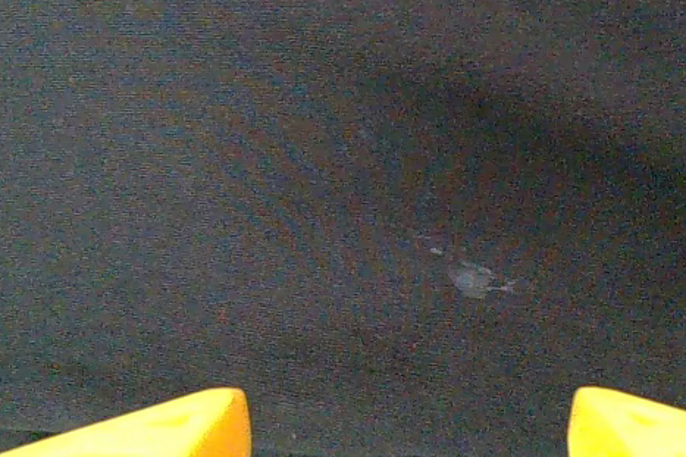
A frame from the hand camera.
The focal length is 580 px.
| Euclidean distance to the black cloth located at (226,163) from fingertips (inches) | 3.3 |
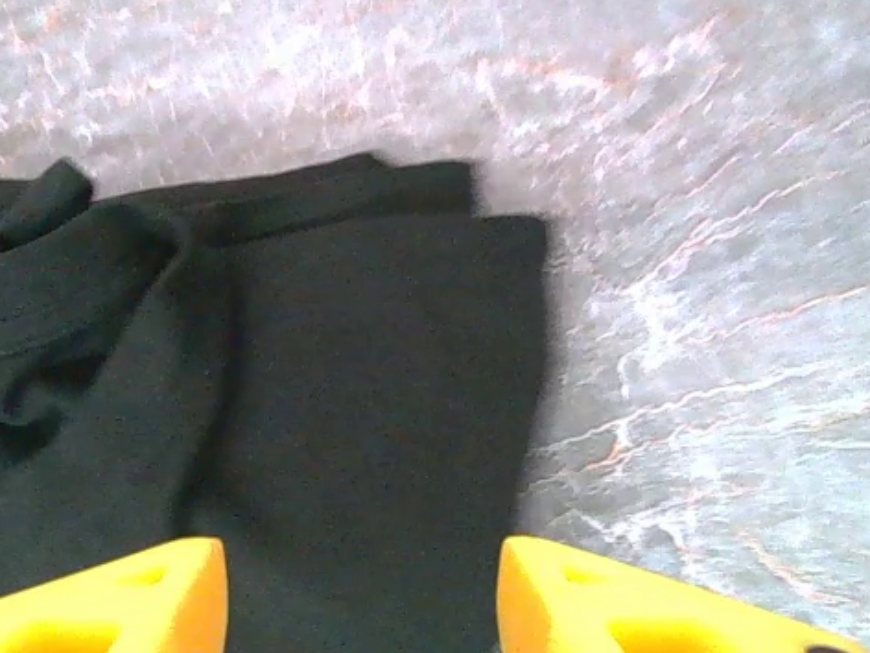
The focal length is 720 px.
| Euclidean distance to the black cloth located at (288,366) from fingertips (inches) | 6.1 |
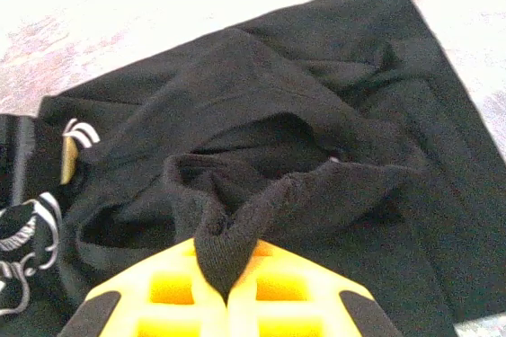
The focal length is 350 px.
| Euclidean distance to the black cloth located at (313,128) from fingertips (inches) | 5.6 |
